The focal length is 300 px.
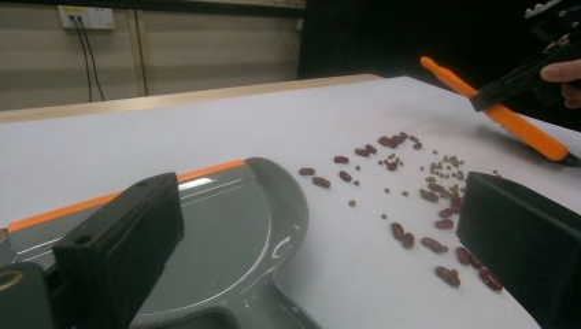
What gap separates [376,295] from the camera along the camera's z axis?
0.606 feet

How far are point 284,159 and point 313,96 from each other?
0.221m

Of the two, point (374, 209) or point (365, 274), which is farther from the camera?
point (374, 209)

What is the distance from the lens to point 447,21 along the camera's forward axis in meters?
0.954

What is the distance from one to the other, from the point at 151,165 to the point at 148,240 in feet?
0.747

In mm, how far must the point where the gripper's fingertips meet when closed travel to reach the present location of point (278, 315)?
95

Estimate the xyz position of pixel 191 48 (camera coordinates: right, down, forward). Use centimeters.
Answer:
(-48.0, -55.9, 142.8)

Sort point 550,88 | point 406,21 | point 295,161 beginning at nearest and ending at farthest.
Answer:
1. point 295,161
2. point 550,88
3. point 406,21

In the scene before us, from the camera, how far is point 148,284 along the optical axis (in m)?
0.071

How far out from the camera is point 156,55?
135.1 centimetres

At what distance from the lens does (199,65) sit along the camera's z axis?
149.0 cm

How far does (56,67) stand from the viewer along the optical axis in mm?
1120

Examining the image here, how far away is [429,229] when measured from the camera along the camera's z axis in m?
0.243

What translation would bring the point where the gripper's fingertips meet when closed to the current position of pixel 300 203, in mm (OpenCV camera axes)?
(-2, 23, 117)

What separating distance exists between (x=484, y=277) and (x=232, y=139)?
0.866 ft

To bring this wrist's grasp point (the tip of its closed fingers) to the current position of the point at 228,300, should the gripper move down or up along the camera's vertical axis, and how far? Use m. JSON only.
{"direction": "down", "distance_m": 0.070}

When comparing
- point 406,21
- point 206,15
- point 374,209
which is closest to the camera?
point 374,209

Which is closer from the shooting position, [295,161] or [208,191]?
[208,191]

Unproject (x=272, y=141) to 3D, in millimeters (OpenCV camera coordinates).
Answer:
(-22, -26, 343)

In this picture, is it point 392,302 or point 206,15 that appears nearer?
point 392,302

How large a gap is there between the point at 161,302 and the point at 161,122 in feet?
0.800

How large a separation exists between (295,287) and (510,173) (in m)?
0.306

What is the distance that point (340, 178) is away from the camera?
0.965 ft

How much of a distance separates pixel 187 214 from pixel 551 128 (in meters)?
0.592

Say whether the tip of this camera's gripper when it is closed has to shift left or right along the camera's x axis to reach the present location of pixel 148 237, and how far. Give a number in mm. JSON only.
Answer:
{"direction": "left", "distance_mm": 44}

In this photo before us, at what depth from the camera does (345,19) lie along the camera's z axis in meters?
1.398

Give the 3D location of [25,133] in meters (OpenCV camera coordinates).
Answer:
(-0.268, -0.031, 0.297)
